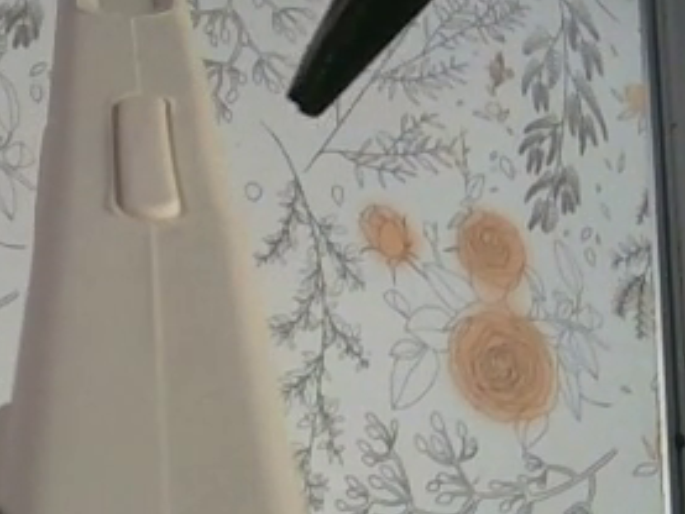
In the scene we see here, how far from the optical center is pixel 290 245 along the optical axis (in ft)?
1.16

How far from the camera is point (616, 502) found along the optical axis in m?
0.37

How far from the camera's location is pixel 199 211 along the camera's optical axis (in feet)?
0.24

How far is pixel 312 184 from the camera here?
0.36 m

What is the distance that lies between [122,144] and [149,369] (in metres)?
0.02

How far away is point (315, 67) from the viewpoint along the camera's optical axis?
0.16 meters

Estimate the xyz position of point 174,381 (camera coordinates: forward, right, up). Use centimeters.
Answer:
(6.1, -1.0, -0.7)

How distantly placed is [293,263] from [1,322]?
9.8 cm

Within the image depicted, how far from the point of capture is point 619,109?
0.44 metres

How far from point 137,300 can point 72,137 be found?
19 mm

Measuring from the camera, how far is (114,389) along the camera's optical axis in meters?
0.06

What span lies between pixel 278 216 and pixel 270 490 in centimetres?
29.7

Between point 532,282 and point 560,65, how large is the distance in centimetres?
9.5

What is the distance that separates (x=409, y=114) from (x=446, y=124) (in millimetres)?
15

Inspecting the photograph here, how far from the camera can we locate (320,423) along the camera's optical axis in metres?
0.34

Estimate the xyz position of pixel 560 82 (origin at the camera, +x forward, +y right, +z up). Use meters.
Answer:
(0.432, 0.079, 0.067)

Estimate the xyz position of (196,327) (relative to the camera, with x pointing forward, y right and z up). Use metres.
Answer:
(0.065, -0.009, -0.004)

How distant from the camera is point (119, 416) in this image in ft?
0.19
